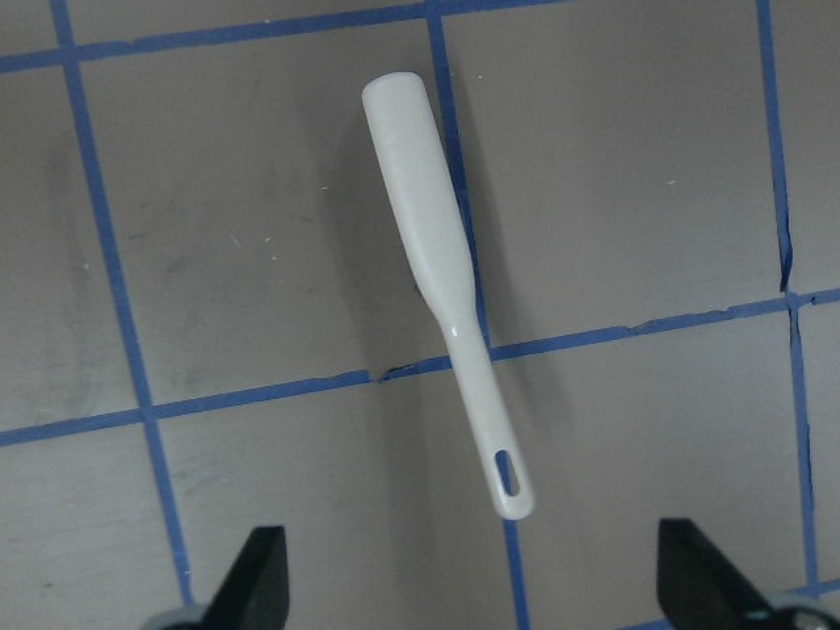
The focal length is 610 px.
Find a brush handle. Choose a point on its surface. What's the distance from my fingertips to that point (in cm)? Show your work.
Where the fingertips would meet: at (468, 536), depth ≈ 16.0 cm
Brush handle: at (412, 163), depth ≈ 36.4 cm
Ahead = object depth - fingertip depth = 36.4 - 16.0 = 20.4 cm
Right of the fingertips ≈ -1.8 cm
Down from the fingertips ≈ -15.0 cm
Total distance = sqrt(ahead^2 + right^2 + down^2) = sqrt(20.4^2 + (-1.8)^2 + (-15.0)^2) = 25.4 cm
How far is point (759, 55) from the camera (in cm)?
43.0
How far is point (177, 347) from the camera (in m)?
0.41
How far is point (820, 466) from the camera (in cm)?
47.8
